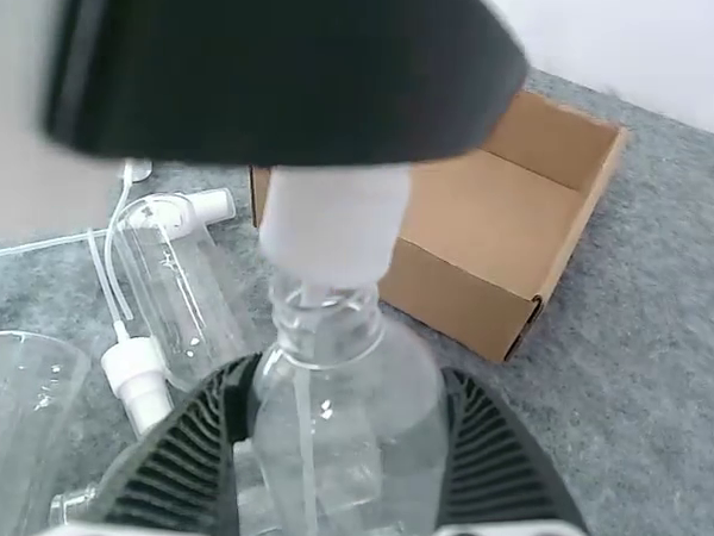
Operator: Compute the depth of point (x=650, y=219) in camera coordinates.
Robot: The range from the camera to point (x=650, y=219) is 33.0 cm.
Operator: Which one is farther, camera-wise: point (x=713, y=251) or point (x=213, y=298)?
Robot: From the camera's viewpoint, the farther of point (x=713, y=251) and point (x=213, y=298) is point (x=713, y=251).
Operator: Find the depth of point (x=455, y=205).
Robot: Point (x=455, y=205) has a depth from the camera of 33.2 cm.
